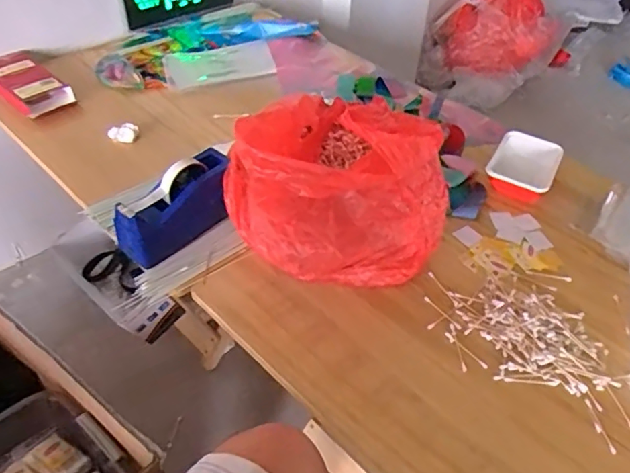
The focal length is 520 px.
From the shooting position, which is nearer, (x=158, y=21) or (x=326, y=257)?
(x=326, y=257)

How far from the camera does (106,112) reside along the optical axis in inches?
42.52

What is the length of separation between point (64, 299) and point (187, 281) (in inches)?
28.33

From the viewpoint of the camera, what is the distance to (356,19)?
5.864ft

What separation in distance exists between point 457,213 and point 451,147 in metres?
0.176

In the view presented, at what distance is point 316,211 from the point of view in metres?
0.704

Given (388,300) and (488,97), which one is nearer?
(388,300)

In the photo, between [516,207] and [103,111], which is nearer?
[516,207]

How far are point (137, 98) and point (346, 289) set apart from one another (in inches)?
26.50

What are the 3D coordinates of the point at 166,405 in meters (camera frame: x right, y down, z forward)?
(-0.341, 0.387, 1.201)

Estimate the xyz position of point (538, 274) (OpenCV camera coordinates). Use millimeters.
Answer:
(354, 60, 807)

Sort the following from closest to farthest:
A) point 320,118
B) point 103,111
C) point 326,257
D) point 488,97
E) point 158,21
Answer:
1. point 326,257
2. point 320,118
3. point 103,111
4. point 158,21
5. point 488,97

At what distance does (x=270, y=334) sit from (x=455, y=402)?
265 millimetres

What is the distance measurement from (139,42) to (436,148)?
0.924 metres

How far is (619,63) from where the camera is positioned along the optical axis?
229.3 centimetres

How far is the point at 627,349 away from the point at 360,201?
1.424 ft

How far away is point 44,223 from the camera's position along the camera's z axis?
1.351m

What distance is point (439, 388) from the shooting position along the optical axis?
669 mm

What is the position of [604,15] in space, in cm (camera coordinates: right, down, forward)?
(134.8, -102.7, 236.6)

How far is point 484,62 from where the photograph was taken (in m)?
2.031

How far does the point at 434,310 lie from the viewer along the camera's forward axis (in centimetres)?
75.1

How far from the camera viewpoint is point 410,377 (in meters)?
0.677

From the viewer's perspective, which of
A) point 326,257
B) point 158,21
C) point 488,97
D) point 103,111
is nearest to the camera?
point 326,257
